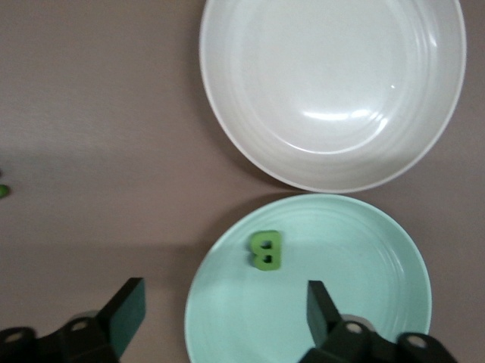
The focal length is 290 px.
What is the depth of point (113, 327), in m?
0.116
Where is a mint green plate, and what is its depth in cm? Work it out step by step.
Position in the image: (364, 287)
Edges: (187, 302), (419, 253)
Span in the image = √((419 − 187)² + (302 − 253)²) = 237 px
Actual span ≈ 18.6 cm
Depth = focal length × actual span / span in the image = 290 × 18.6 / 237 = 22.8 cm
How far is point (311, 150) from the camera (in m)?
0.234
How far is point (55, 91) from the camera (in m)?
0.214
